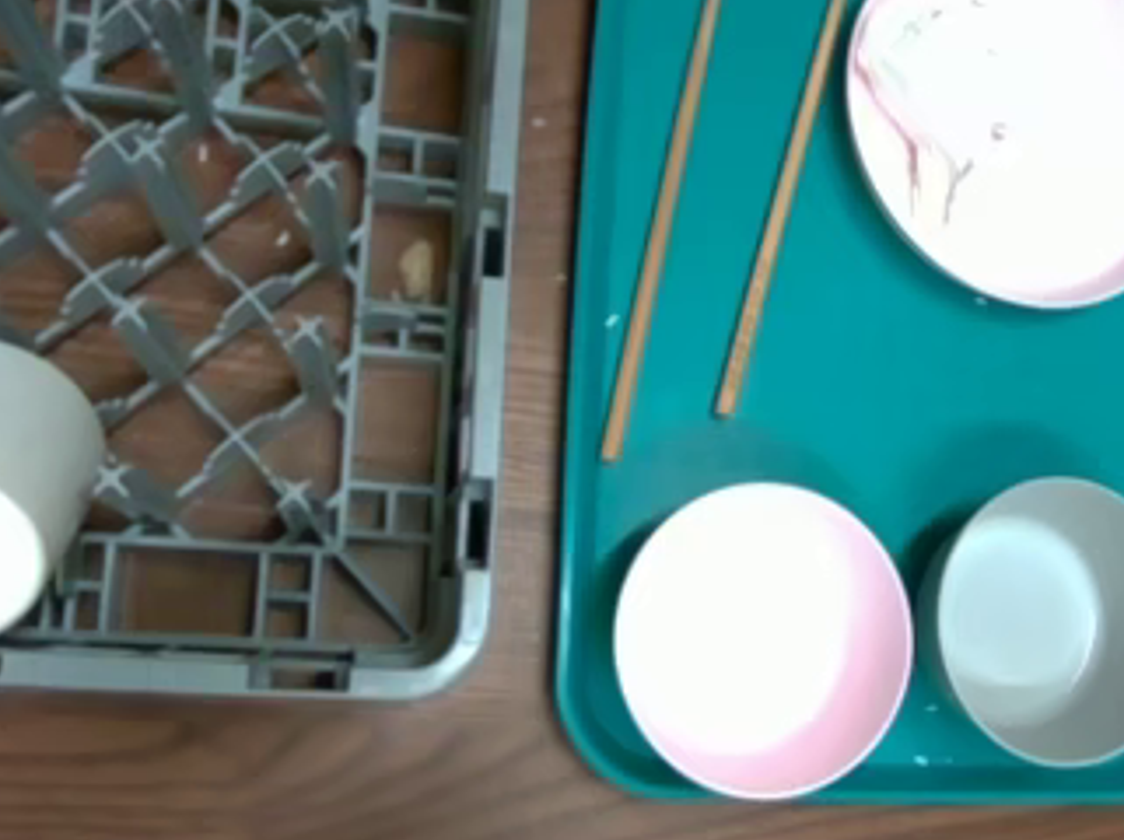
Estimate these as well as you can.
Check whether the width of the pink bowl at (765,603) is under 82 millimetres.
No.

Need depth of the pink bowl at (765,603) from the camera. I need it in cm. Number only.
46.4

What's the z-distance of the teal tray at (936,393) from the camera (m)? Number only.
0.520

